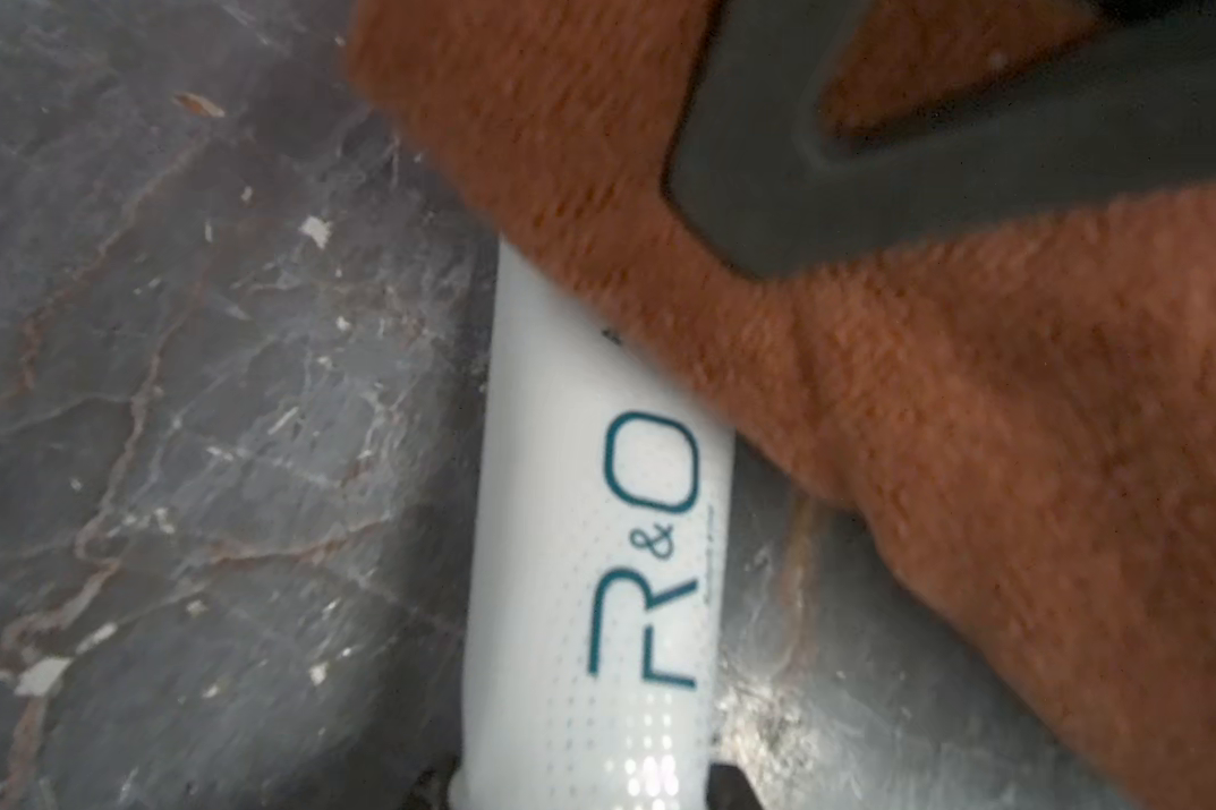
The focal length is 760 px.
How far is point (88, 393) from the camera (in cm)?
10.1
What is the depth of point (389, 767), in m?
0.099
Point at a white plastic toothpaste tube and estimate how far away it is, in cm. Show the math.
Location: (605, 457)
Edges: (465, 662), (713, 684)
Apparent span = sqrt((713 - 465)^2 + (684 - 662)^2) = 249 px
Actual span ≈ 2.8 cm
Distance from the camera = focal length * actual span / apparent span = 760 * 2.8 / 249 = 8.5 cm
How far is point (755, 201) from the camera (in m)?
0.073
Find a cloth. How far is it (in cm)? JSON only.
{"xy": [1097, 405], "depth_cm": 7.5}
